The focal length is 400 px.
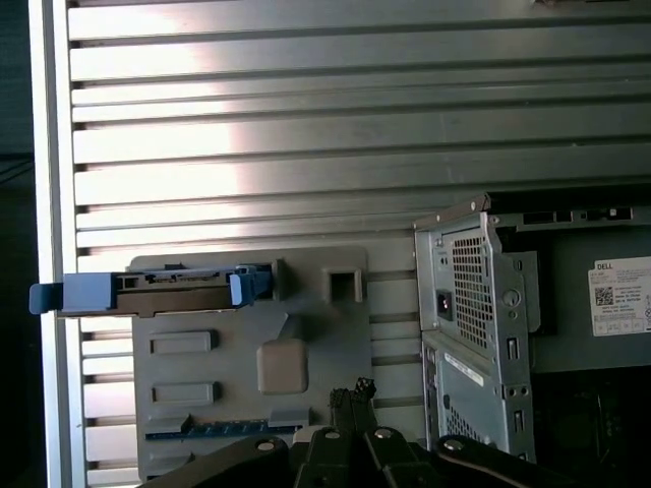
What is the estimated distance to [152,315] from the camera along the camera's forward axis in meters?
0.22

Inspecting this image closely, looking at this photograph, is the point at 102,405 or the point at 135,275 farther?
the point at 102,405

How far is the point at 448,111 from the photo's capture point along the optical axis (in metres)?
0.38

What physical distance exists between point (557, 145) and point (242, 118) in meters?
0.30

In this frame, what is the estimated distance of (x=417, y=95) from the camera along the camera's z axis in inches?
15.07

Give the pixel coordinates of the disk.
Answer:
[163, 289]

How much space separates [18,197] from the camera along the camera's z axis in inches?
45.60

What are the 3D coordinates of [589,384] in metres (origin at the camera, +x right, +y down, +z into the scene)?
(0.239, 0.123, 0.360)

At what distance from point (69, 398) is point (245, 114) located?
310mm

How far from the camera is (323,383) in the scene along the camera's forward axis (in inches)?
14.44

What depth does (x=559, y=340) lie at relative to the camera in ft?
0.73

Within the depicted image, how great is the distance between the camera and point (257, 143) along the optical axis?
1.242 feet

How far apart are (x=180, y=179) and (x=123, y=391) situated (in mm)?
204

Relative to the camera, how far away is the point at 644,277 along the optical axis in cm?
22.4

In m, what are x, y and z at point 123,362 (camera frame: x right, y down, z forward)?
(-0.187, 0.106, 0.369)

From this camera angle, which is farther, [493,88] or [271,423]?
[493,88]

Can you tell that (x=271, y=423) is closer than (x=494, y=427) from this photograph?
No

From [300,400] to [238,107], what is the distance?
278mm
